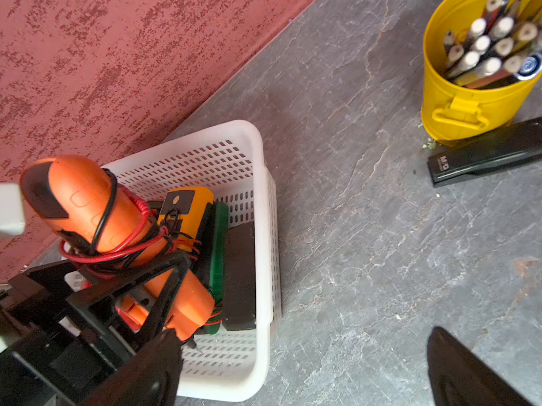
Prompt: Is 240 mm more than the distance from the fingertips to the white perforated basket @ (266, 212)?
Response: Yes

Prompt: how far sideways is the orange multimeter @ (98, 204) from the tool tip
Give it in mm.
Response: Left 136 mm

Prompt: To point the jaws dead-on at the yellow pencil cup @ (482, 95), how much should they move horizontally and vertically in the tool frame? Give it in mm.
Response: Right 135 mm, up 68 mm

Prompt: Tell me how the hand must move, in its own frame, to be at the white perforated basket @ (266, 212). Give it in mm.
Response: Left 35 mm, down 36 mm, forward 157 mm

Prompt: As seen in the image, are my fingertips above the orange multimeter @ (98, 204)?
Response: No

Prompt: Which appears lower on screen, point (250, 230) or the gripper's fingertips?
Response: The gripper's fingertips

